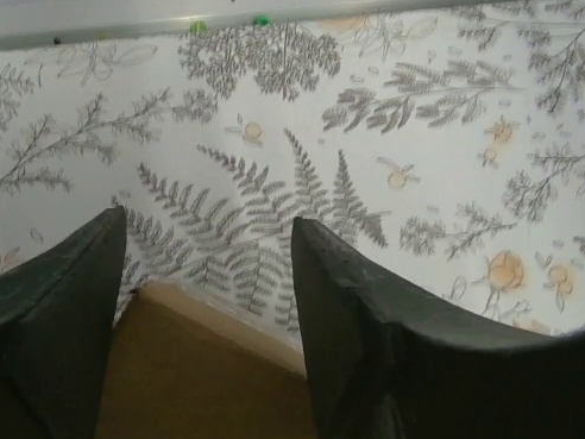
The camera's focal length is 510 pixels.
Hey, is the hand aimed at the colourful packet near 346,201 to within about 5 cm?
not in this picture
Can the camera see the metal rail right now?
yes
